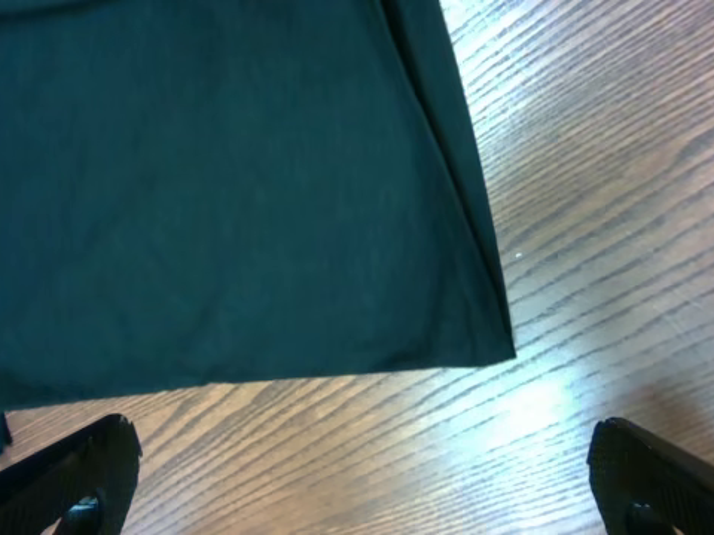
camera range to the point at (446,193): 23.1 cm
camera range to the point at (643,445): 7.8 cm
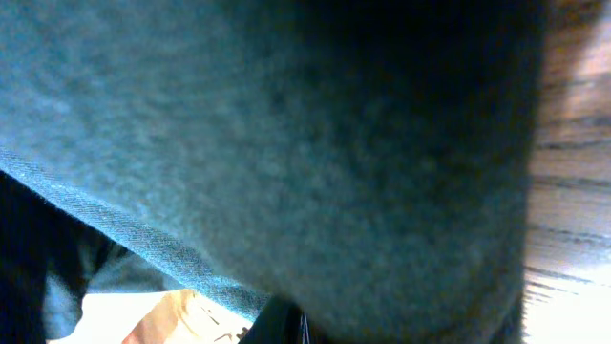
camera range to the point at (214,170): 8.4 cm
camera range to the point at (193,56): 7.2 cm
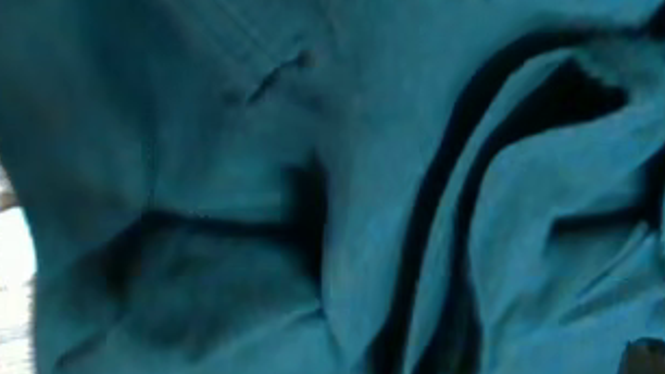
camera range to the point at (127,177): 19.0 cm
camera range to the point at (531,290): 24.1 cm
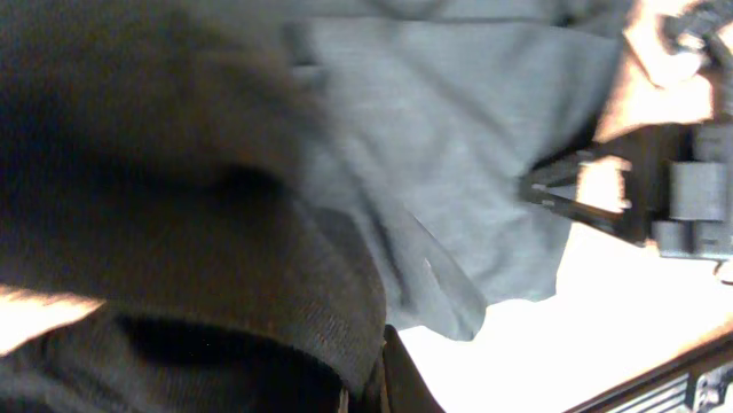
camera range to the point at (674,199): 16.7 cm
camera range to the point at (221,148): 18.5 cm
